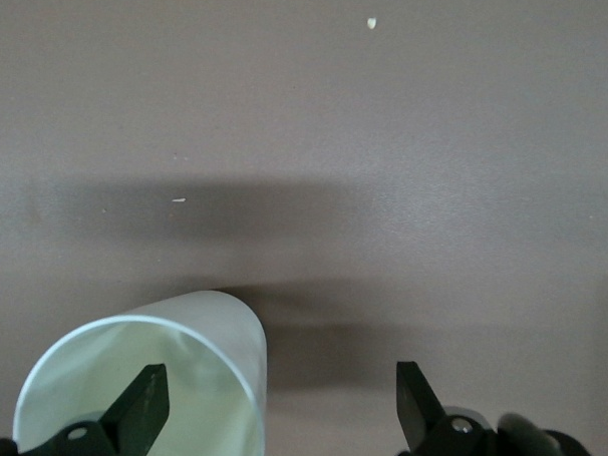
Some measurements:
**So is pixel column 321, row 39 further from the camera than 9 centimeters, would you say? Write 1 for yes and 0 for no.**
1

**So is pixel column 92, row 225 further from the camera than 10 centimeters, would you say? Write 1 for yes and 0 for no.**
1

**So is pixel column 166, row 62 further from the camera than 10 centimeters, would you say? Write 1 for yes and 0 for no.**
1

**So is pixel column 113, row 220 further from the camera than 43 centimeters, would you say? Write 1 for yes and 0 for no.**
0

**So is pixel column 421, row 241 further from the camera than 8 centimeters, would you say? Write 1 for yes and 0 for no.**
1

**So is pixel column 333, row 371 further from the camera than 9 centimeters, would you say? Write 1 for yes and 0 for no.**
1

